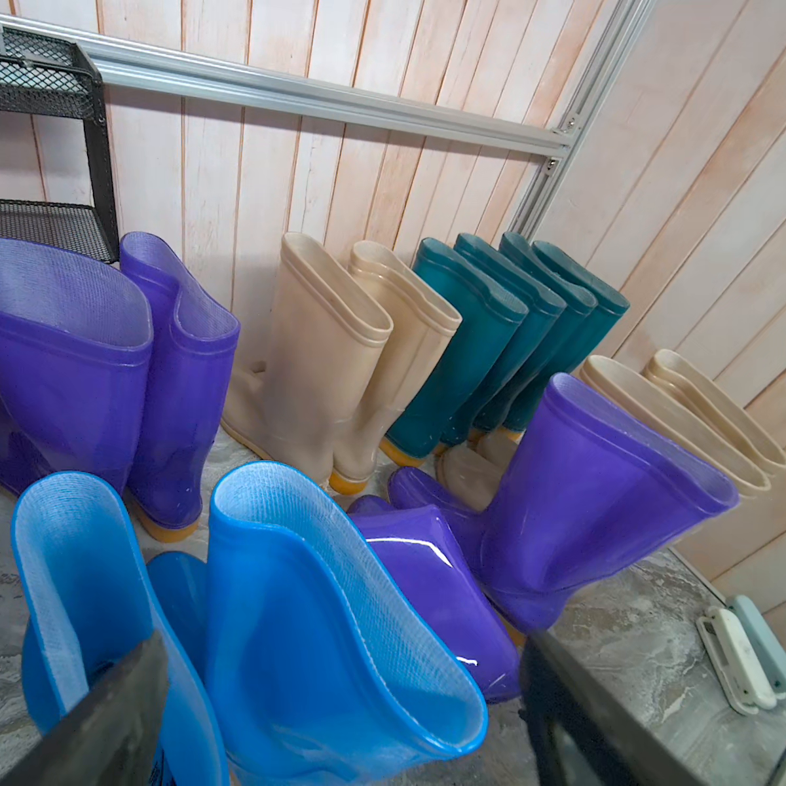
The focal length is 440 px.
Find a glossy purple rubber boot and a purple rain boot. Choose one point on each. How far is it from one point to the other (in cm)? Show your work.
Glossy purple rubber boot: pixel (56, 309), depth ≈ 29.8 cm
Purple rain boot: pixel (195, 325), depth ≈ 31.2 cm
Gap in the image plane ≈ 9.0 cm
Depth gap = 31.2 − 29.8 = 1.4 cm
Straight-line distance = √(gap in the image plane² + depth gap²) = √(9.0² + 1.4²) = 9.1 cm
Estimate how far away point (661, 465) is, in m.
0.345
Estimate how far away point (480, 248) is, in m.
0.554
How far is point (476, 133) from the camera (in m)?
0.630
